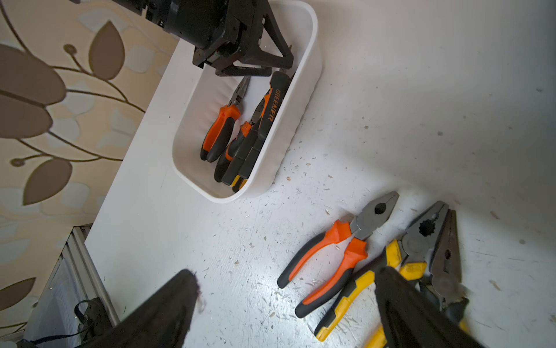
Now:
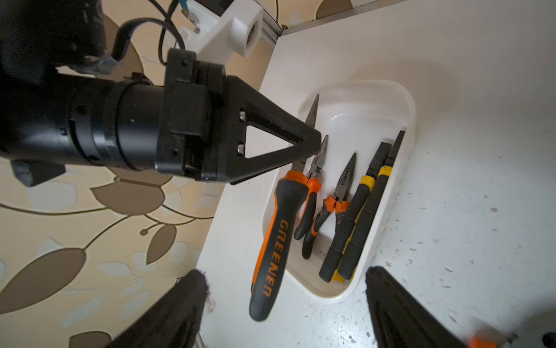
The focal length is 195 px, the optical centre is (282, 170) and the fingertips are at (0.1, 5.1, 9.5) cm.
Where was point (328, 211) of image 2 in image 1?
[243, 136]
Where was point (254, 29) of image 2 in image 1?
out of view
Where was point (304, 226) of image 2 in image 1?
[217, 150]
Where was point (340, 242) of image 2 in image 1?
[245, 151]
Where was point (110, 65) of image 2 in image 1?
out of view
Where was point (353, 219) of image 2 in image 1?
[258, 131]
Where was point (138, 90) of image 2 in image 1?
out of view
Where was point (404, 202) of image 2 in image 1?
[308, 126]
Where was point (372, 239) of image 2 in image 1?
[269, 141]
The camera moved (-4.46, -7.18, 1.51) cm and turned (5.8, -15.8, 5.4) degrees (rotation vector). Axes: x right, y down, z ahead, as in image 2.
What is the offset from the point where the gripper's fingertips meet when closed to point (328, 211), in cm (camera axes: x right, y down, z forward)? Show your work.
Match in image 1: (243, 136)
Lens distortion: small, but non-square pixels can throw off triangulation
Depth ~ 28.2 cm
Right of the camera ~ 6.7 cm
Down from the camera ~ 5.6 cm
From the fingertips = (right, down, depth) - fingertips = (6.7, 5.6, 28.2) - (0.1, 5.1, 9.5) = (6.6, 0.5, 18.7) cm
If I closed now, would that point be between the fingertips? no
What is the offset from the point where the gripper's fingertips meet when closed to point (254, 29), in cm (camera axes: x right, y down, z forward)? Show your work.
Match in image 1: out of view, so can't triangulate
Depth ~ 16.7 cm
Right of the camera ~ -2.4 cm
Down from the camera ~ -11.2 cm
From the fingertips = (right, down, depth) - fingertips = (-2.4, -11.2, 16.7) - (0.1, 5.1, 9.5) = (-2.5, -16.3, 7.2) cm
If I closed now, would that point be between the fingertips? no
